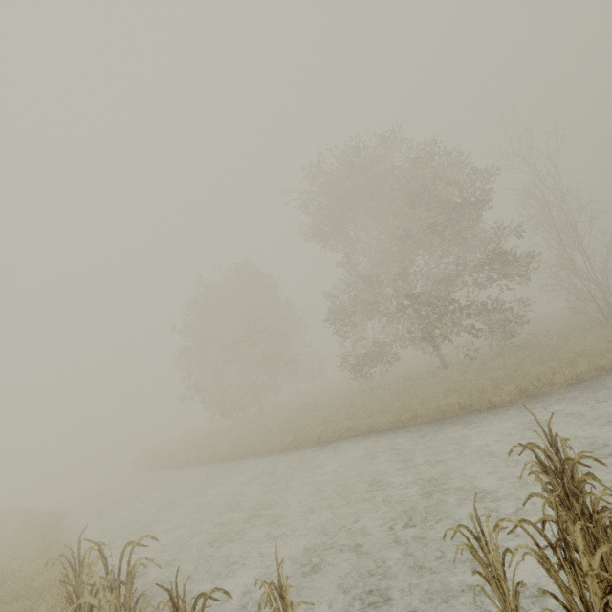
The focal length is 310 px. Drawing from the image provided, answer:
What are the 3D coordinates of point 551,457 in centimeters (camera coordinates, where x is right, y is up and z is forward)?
(368, -228, 459)

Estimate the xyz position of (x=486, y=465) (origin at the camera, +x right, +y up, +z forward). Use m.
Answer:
(4.48, -3.96, 7.60)

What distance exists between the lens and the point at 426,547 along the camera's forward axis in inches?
215

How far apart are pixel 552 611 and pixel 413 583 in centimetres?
244

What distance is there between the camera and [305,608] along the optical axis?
4.93 meters

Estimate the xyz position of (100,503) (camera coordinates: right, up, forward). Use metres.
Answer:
(-11.55, -11.12, 17.23)

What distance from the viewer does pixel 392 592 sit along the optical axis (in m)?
4.70

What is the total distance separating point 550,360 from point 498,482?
918cm

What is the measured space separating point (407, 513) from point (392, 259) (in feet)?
55.3

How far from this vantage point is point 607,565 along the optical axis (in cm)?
330

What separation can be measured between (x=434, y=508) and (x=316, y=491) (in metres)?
4.04

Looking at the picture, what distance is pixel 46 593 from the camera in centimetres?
747

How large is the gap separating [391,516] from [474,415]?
6124mm

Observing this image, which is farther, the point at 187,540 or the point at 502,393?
the point at 502,393

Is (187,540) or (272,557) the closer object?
(272,557)

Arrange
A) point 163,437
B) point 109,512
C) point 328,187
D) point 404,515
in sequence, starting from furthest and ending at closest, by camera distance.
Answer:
point 163,437 > point 328,187 > point 109,512 > point 404,515

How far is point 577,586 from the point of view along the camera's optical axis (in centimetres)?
285

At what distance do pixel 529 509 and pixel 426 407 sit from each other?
6.98 metres

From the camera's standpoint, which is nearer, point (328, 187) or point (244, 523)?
point (244, 523)

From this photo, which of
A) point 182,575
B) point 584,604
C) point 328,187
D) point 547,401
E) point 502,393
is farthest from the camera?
point 328,187

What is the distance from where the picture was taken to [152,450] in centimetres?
3017

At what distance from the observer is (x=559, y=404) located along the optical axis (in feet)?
31.6

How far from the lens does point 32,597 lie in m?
7.62
